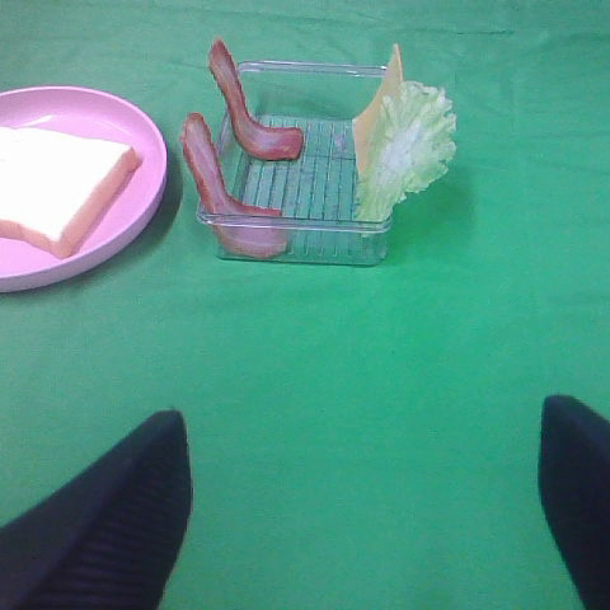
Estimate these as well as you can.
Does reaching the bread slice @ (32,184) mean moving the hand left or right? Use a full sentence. To grasp the bread slice @ (32,184), the jaws have to slide left.
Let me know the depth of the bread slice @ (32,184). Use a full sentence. The estimated depth of the bread slice @ (32,184) from the camera is 18.2 inches.
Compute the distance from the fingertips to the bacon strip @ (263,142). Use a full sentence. The bacon strip @ (263,142) is located 17.5 inches from the end effector's fingertips.
